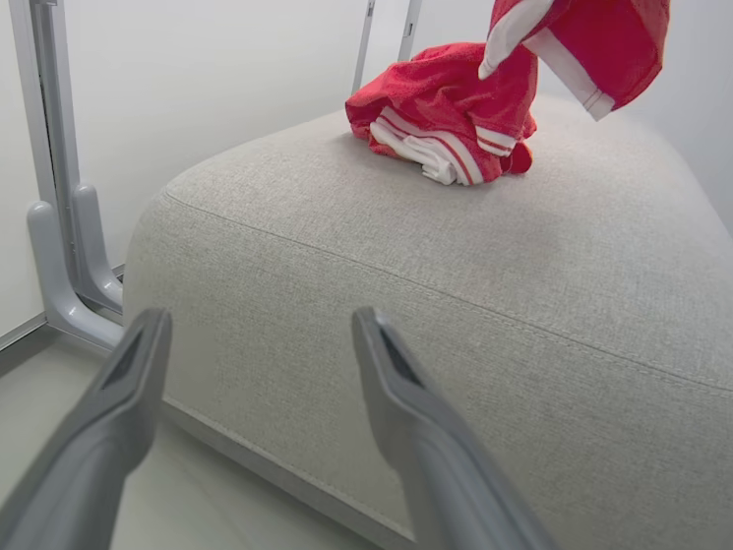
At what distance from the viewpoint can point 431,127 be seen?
0.459 m

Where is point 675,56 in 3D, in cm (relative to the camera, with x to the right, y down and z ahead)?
(67.0, -48.0, 118.1)

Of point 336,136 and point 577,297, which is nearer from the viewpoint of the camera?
point 577,297

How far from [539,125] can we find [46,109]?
25.75 inches

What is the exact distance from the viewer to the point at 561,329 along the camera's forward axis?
1.101ft

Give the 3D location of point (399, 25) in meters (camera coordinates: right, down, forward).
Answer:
(0.090, -0.712, 1.422)

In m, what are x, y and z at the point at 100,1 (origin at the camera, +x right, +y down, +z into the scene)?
(-0.336, -0.353, 0.567)

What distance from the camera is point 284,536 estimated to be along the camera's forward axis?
510 millimetres

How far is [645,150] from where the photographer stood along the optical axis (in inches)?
28.82

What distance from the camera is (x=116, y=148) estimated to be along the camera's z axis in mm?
672

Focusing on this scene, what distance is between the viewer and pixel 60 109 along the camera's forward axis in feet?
1.827

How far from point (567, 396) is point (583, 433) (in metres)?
0.025

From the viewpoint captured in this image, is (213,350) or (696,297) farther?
(213,350)

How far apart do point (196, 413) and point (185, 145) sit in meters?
0.538

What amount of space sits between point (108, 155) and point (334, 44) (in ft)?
2.662

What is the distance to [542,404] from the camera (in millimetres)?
331

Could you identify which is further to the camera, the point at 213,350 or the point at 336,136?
the point at 336,136

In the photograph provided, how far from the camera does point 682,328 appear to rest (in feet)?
1.124

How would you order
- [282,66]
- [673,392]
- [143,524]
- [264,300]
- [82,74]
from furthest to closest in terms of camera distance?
[282,66]
[82,74]
[143,524]
[264,300]
[673,392]

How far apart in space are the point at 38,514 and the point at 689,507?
370 millimetres

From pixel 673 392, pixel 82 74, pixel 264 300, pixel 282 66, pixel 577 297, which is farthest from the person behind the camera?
pixel 282 66

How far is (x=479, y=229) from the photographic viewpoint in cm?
39.7

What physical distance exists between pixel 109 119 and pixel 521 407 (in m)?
0.641
